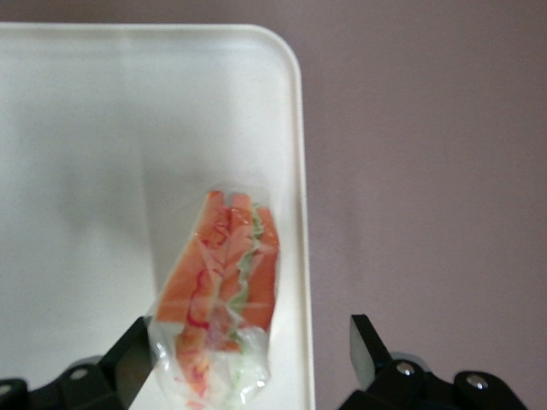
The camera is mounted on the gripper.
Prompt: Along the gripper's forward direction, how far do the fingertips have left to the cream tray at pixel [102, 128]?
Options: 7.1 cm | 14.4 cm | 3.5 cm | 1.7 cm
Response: 7.1 cm

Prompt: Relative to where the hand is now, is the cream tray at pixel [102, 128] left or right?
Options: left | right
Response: left

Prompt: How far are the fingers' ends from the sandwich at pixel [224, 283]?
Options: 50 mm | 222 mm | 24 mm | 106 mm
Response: 24 mm

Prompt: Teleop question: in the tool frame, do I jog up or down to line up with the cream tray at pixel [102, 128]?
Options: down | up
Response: up

